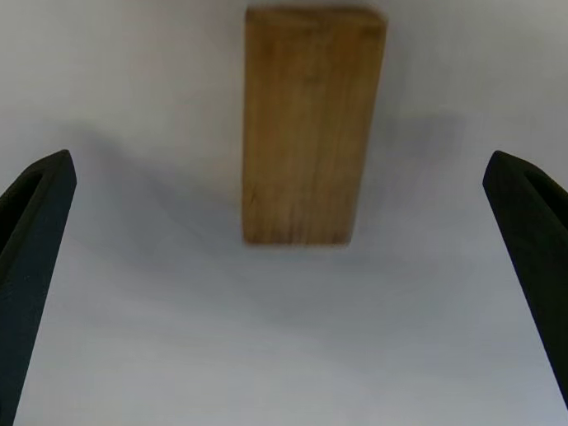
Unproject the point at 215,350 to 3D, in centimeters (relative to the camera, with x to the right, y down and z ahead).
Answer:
(-2.5, 4.9, 19.2)

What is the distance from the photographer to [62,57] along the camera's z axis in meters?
0.127

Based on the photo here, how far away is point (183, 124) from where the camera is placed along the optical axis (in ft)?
0.466

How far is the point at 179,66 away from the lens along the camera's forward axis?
0.436 ft

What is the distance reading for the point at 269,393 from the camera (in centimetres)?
20.8

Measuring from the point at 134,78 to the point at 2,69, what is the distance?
0.109 feet

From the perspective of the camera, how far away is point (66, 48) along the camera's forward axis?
126 mm

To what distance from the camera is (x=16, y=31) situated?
12.2 centimetres

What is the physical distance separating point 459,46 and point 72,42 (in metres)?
0.098

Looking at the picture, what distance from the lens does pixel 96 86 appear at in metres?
0.133

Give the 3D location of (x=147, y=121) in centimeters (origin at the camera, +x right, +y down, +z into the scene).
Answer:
(-3.7, -2.5, 14.0)

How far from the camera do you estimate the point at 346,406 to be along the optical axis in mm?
217

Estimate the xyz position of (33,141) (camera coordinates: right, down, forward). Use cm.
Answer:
(-6.9, -2.0, 13.9)

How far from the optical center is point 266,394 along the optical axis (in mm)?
208
